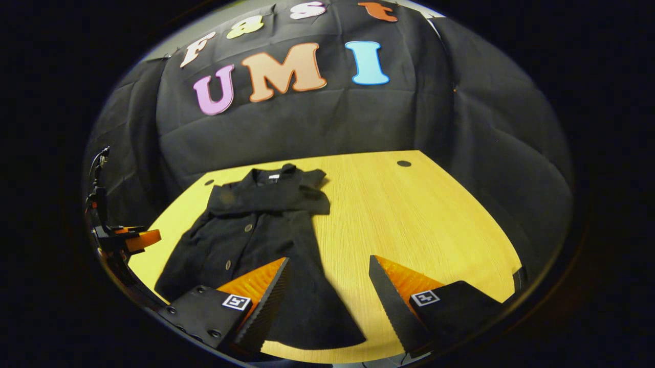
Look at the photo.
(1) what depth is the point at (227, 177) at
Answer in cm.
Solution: Roughly 65.3 centimeters
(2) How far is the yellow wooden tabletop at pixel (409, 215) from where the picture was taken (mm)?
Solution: Roughly 308 millimeters
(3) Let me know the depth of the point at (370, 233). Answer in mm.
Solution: Roughly 283 millimeters
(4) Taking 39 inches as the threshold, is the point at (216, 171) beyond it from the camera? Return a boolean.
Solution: False
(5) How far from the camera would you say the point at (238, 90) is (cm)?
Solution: Roughly 58.3 centimeters
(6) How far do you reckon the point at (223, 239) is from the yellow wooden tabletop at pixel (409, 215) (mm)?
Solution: Roughly 379 millimeters
